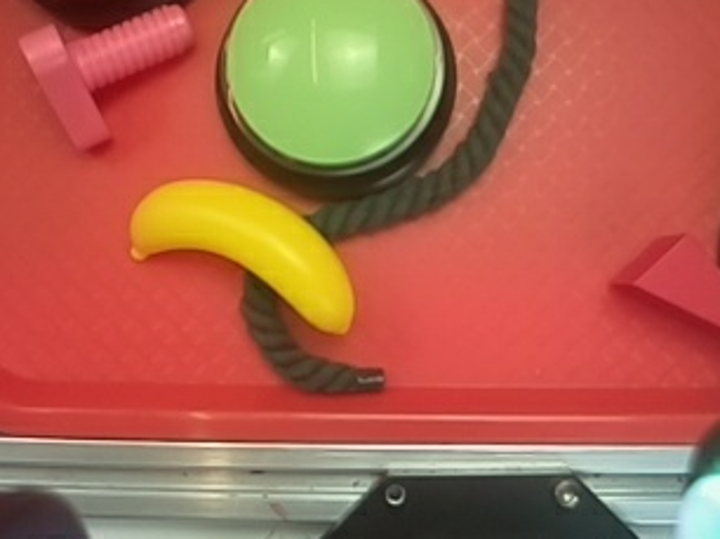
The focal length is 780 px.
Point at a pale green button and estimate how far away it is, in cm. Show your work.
Pixel: (332, 67)
Edges: (239, 17), (432, 114)
Apparent size = sqrt((432 - 239)^2 + (114 - 17)^2) = 216 px
Real size ≈ 7.2 cm
Depth = focal length * real size / apparent size = 780 * 7.2 / 216 = 26.0 cm
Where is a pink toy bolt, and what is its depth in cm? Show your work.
Pixel: (102, 67)
Edges: (45, 98), (190, 26)
Apparent size = sqrt((190 - 45)^2 + (98 - 26)^2) = 162 px
Real size ≈ 5.6 cm
Depth = focal length * real size / apparent size = 780 * 5.6 / 162 = 27.0 cm
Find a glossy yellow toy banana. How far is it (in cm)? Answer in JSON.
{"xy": [248, 250], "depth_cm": 26.0}
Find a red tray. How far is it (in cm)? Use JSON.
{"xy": [681, 358], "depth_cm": 28.2}
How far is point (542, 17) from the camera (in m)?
0.289
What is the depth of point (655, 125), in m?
0.287
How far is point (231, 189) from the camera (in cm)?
26.5
